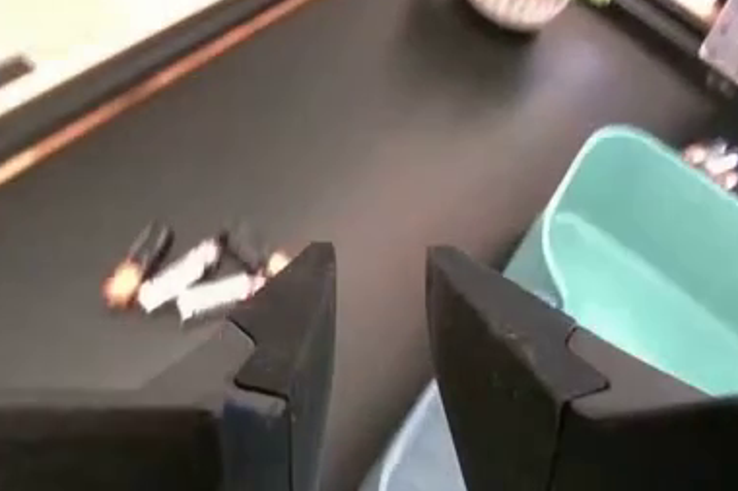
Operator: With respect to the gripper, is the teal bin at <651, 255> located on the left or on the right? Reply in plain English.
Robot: The teal bin at <651, 255>? right.
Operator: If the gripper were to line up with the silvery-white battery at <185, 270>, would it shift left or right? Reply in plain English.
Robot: Confirmed: left.
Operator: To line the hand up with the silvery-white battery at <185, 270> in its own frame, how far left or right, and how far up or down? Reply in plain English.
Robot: The gripper should go 0.081 m to the left and 0.105 m down.
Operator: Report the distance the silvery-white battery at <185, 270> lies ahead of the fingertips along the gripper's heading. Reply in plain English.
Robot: I'd say 0.190 m.
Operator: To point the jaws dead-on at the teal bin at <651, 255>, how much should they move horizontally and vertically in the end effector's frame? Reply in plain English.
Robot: The sideways and vertical offset from the gripper's axis to the teal bin at <651, 255> is 0.211 m to the right and 0.144 m down.
